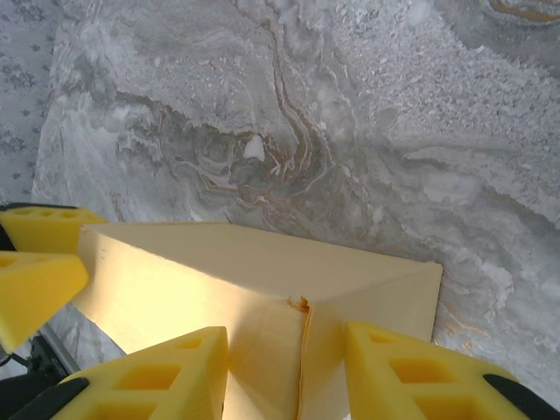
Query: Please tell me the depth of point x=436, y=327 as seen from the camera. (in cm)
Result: 15.9 centimeters
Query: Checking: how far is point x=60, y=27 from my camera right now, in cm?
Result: 55.2 centimeters
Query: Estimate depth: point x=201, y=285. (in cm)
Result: 10.6 centimeters
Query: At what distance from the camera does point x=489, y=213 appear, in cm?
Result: 14.8 centimeters
